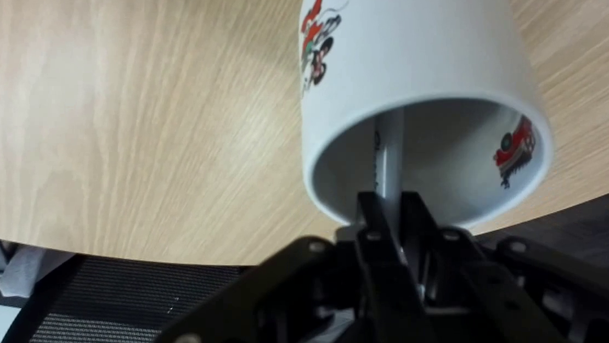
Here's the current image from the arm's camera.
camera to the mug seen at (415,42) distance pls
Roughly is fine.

0.12 meters

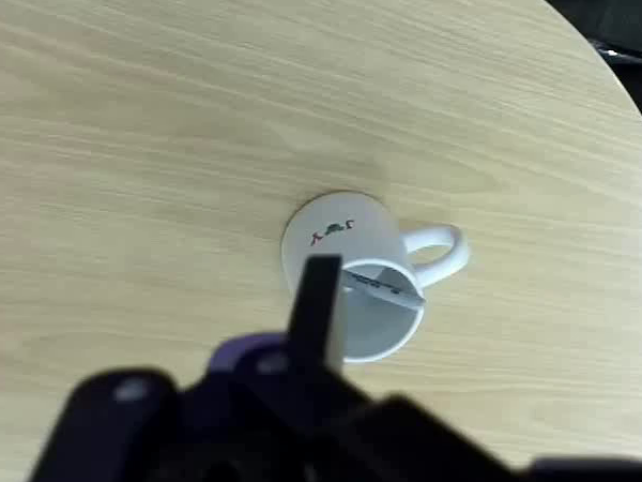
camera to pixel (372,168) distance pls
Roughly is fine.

0.63 meters

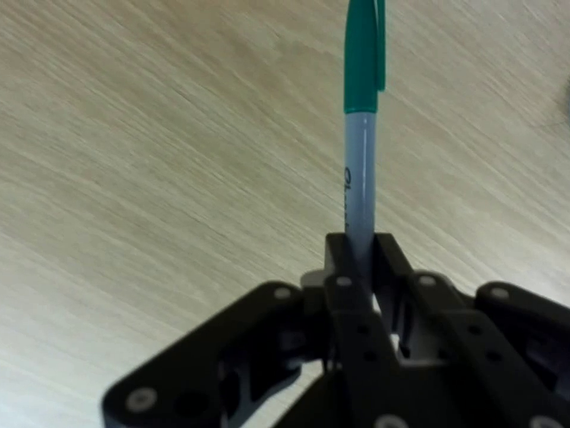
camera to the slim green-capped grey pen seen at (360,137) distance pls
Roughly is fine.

0.16 meters

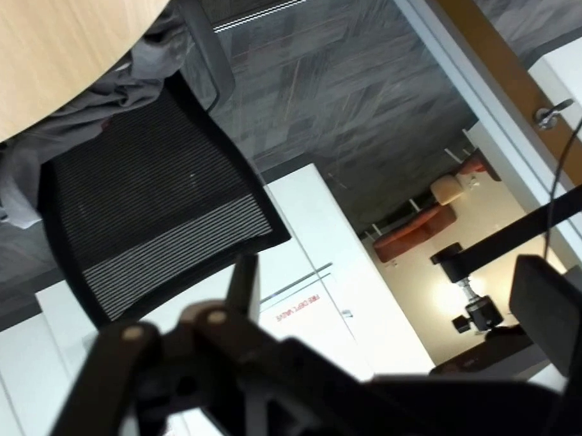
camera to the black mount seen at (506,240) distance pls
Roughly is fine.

0.53 meters

